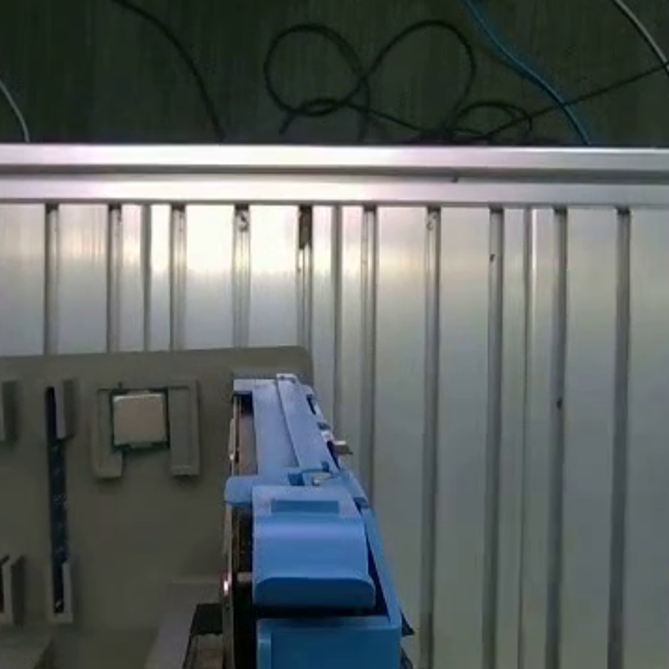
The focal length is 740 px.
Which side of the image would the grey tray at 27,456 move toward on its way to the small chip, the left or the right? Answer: Right.
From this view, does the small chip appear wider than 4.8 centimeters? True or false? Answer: False.
